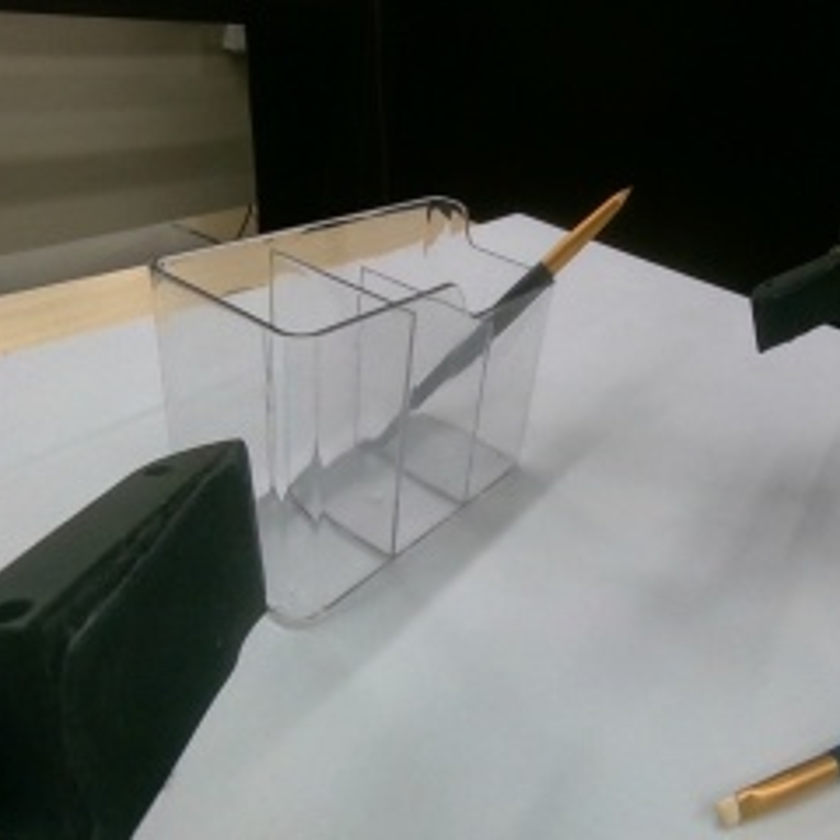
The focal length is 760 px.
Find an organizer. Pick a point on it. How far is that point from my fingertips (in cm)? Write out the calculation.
Where the fingertips would meet: pixel (600, 471), depth: about 11.4 cm
Organizer: pixel (351, 355), depth: about 19.8 cm
Ahead = object depth - fingertip depth = 19.8 - 11.4 = 8.4 cm
Right of the fingertips: about -5.7 cm
Down from the fingertips: about -2.5 cm
Distance = sqrt(ahead^2 + right^2 + down^2) = sqrt(8.4^2 + (-5.7)^2 + (-2.5)^2) = 10.5 cm
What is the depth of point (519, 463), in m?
0.329
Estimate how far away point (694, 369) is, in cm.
44.0
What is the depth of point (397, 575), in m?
0.261
